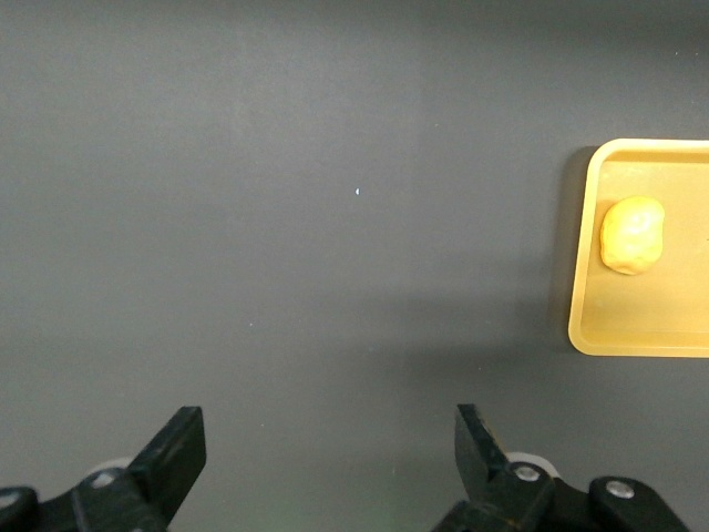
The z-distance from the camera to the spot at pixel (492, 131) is 52 centimeters.
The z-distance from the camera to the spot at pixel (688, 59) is 50 centimeters.
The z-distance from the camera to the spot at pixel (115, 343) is 57 centimeters.
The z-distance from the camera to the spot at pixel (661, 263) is 54 centimeters.
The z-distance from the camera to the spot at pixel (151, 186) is 53 centimeters.
